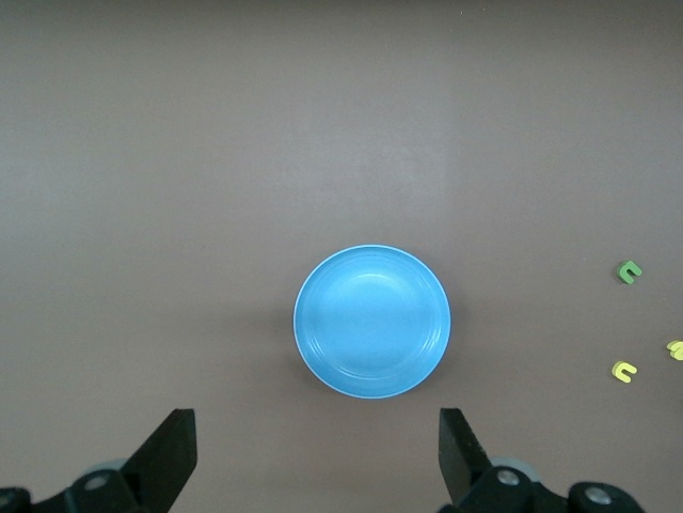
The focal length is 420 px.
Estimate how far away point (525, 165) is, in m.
0.520
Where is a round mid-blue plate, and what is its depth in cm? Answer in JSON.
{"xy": [370, 309], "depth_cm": 53.4}
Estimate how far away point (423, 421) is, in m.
0.553
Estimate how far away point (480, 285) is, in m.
0.536
